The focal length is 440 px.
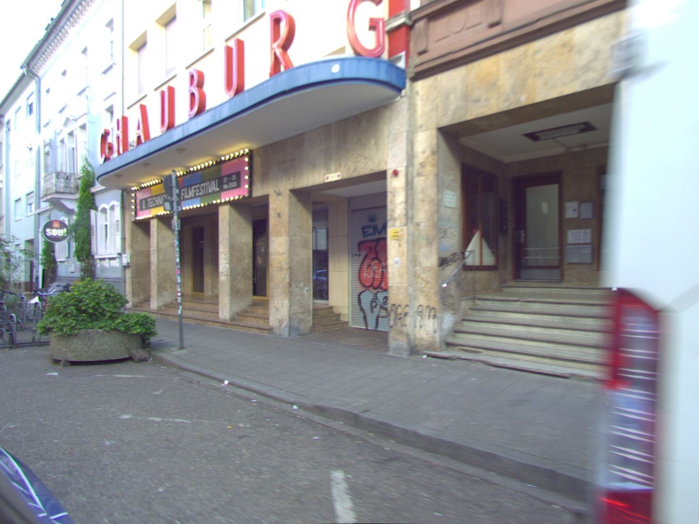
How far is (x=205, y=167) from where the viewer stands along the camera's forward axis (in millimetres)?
11265

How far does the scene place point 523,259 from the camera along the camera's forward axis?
29.3ft

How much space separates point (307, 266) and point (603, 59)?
27.2ft

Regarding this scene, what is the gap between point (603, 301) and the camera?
7.42 metres

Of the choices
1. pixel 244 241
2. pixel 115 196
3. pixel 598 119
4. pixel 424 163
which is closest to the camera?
pixel 598 119

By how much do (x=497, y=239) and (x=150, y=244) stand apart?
1048 cm

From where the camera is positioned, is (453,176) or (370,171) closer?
(453,176)

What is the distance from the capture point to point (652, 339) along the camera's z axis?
457cm

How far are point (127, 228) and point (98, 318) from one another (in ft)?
27.6

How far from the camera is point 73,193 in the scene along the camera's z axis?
19.2 meters

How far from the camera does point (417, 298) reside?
6789mm

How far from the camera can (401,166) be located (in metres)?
6.83

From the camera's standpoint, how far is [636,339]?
17.5ft

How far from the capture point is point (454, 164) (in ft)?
22.6

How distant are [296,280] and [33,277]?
24.5 meters

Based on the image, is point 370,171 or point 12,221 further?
point 12,221

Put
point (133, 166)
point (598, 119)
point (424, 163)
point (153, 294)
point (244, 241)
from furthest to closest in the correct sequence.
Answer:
point (153, 294), point (133, 166), point (244, 241), point (424, 163), point (598, 119)

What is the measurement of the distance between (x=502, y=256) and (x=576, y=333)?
310cm

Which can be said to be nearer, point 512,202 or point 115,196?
point 512,202

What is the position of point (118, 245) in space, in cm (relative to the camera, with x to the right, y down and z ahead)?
(-804, -56, 1557)

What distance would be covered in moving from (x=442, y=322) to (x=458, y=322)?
0.49m

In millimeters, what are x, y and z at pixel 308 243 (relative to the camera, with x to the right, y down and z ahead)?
(-866, -376, 9232)

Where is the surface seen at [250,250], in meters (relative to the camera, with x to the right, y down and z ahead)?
(-2.43, -0.27, 10.91)
